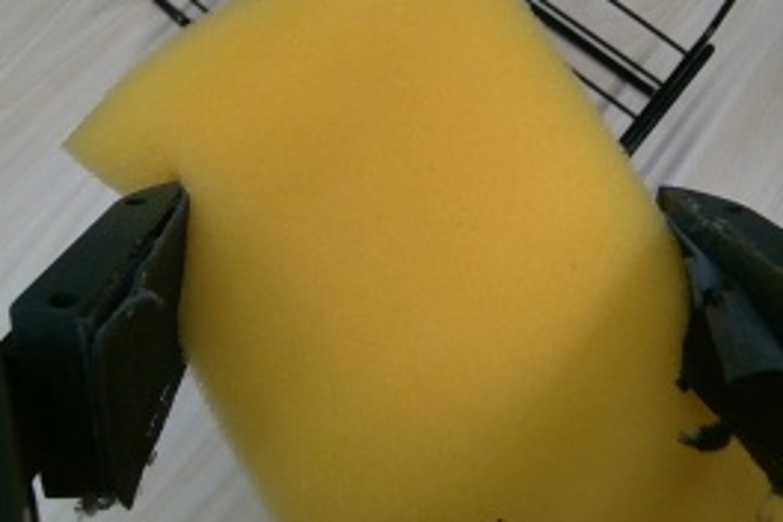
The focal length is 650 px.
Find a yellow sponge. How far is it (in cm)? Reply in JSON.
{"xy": [434, 292], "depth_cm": 9.0}
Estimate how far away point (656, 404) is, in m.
0.087
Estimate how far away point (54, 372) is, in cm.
6.5
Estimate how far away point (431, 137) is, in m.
0.095
